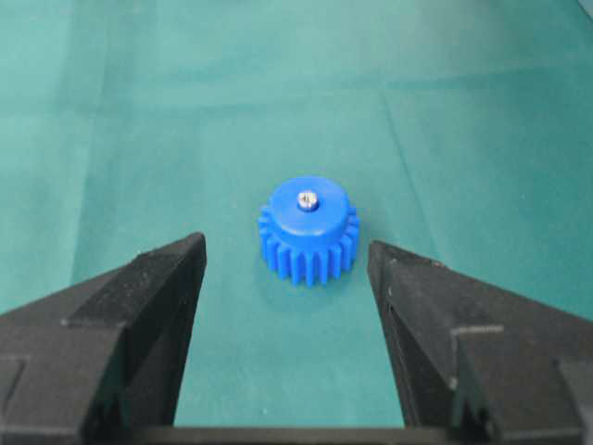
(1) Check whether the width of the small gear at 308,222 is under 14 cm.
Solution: Yes.
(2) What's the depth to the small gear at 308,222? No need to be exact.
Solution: 36 cm.
